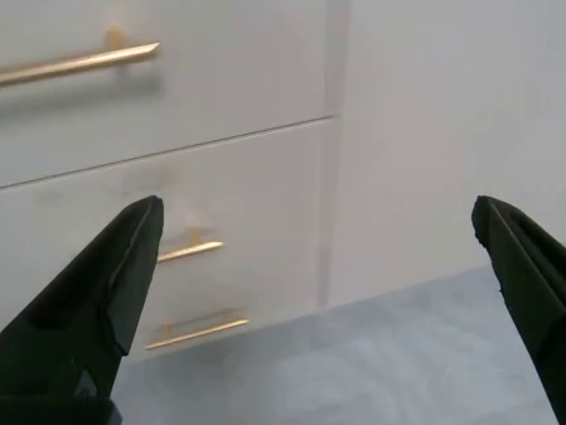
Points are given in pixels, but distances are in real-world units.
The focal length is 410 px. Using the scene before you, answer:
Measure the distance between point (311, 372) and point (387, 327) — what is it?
0.179m

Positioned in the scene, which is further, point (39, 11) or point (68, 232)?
point (68, 232)

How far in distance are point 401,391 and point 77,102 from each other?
2.321ft

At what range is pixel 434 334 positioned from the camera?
81.8 centimetres

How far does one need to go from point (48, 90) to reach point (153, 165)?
11.2 cm

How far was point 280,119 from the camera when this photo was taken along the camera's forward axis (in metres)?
0.408

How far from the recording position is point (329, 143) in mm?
450

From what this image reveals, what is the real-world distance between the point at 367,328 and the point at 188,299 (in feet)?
1.313

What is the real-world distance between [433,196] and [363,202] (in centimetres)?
11.4

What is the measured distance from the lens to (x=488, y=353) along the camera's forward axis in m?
0.787

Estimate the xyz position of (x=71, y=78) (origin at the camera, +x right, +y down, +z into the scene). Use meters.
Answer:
(-0.161, -0.102, 0.316)

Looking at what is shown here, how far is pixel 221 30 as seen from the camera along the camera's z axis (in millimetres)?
323

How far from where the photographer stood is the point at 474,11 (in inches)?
14.57

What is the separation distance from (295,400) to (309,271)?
0.942 feet

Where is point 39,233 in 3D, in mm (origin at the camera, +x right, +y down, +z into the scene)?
(-253, 22, 432)

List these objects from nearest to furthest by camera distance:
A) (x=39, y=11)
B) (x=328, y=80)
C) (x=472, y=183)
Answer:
(x=39, y=11) < (x=328, y=80) < (x=472, y=183)

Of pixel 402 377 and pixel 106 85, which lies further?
pixel 402 377

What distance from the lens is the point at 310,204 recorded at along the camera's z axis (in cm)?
52.5

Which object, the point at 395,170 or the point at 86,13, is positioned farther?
the point at 395,170

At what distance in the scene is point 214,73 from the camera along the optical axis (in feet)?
1.146

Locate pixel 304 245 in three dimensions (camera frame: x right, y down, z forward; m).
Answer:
(0.031, 0.047, 0.591)

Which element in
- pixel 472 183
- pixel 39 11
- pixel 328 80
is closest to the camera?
pixel 39 11

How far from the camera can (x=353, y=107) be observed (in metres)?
0.424
